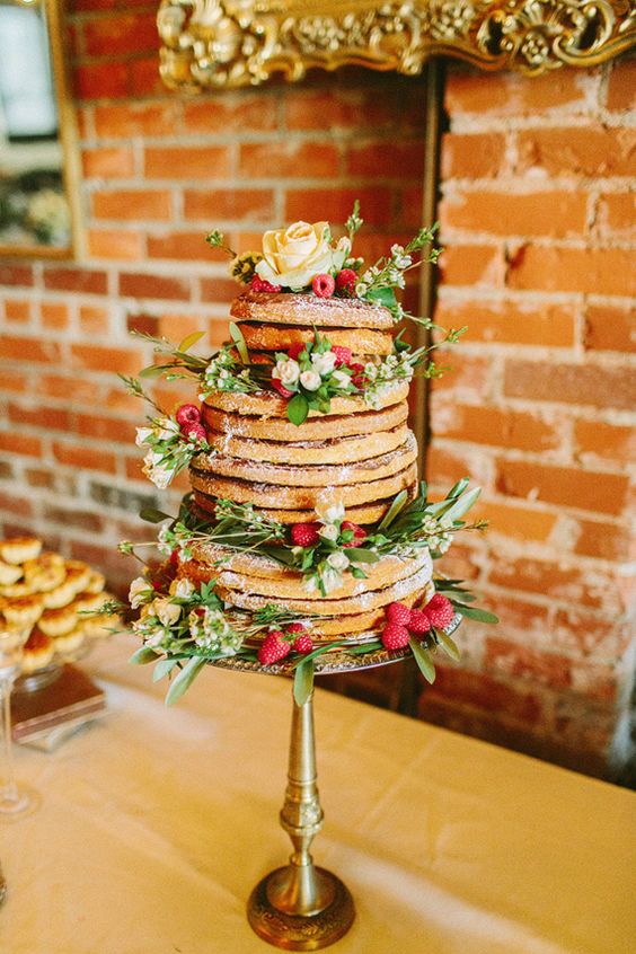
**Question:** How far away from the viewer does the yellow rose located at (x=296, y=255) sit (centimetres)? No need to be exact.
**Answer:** 97 cm

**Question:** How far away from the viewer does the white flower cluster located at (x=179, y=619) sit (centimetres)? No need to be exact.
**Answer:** 98 cm

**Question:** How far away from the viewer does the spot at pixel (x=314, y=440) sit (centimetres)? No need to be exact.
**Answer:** 97 cm

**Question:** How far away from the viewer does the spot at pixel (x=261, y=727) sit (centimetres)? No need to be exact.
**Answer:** 136 cm

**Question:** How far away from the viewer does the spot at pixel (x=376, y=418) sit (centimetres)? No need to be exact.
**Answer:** 98 cm

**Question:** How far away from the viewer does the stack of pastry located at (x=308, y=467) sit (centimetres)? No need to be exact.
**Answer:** 97 cm

